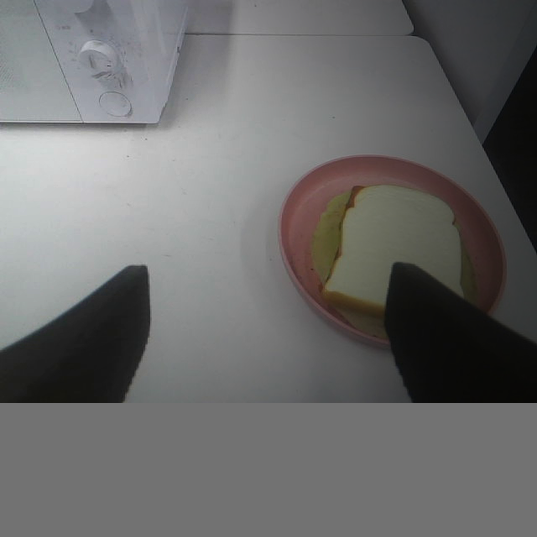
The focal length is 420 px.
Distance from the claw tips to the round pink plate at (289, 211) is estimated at 30 centimetres.
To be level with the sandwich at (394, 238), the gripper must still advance 22 centimetres.
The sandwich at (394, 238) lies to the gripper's right.
